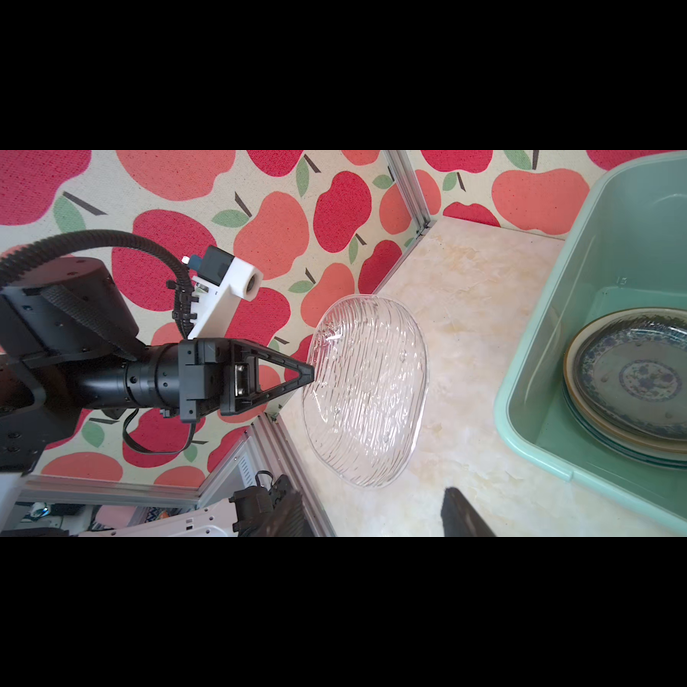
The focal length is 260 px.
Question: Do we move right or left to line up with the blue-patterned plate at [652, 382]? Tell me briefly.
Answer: Easy: right.

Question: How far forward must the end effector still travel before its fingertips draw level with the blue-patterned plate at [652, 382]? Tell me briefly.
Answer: Estimated 20.9cm.

